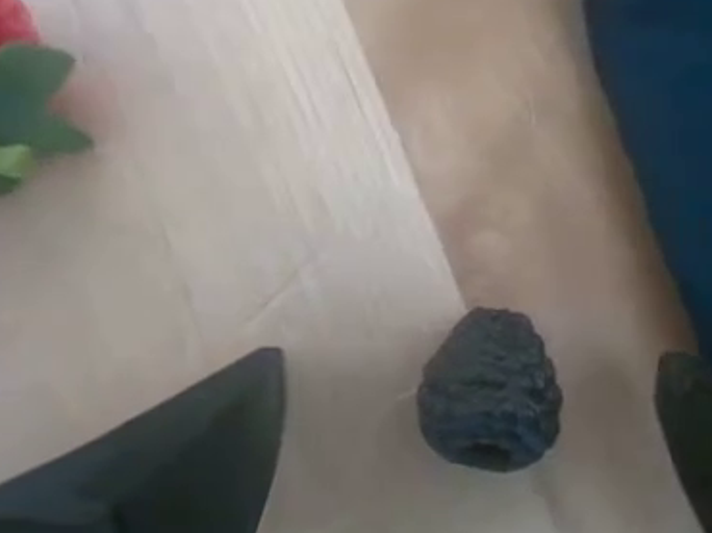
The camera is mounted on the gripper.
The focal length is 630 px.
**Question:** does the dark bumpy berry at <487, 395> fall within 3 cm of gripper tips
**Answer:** Yes.

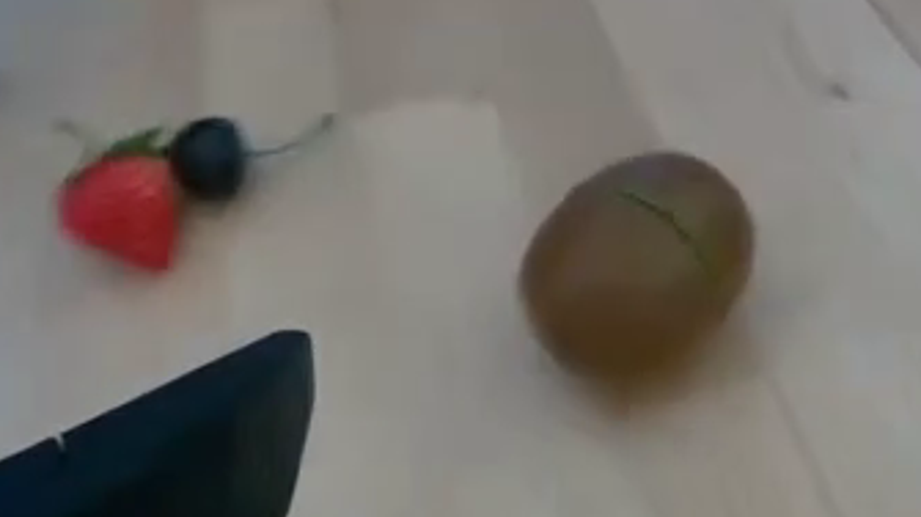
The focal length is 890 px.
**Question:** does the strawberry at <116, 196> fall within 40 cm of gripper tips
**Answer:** Yes.

